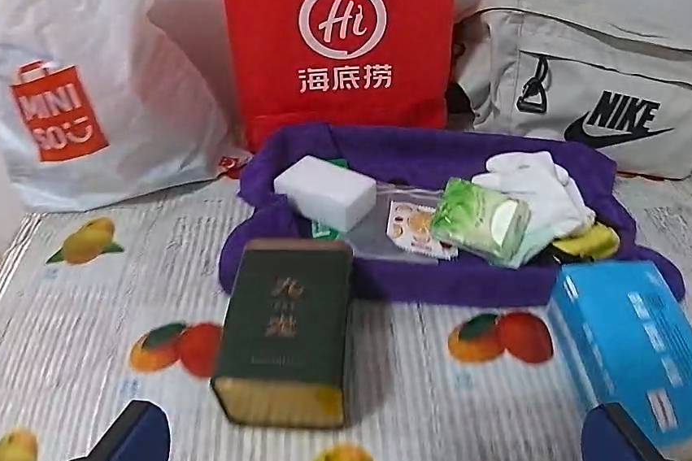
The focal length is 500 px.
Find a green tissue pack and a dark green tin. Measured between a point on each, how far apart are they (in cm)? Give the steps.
Green tissue pack: at (482, 220), depth ≈ 40.6 cm
Dark green tin: at (287, 334), depth ≈ 29.7 cm
Gap across the image ≈ 16.2 cm
Depth gap = 40.6 − 29.7 = 10.9 cm
Straight-line distance = √(gap across the image² + depth gap²) = √(16.2² + 10.9²) = 19.5 cm
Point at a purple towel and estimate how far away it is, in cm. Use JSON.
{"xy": [450, 277], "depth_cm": 37.8}
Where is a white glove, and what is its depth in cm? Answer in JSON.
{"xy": [535, 184], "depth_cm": 42.4}
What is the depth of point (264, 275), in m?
0.331
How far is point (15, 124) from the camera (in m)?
0.381
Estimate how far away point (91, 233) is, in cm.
44.7
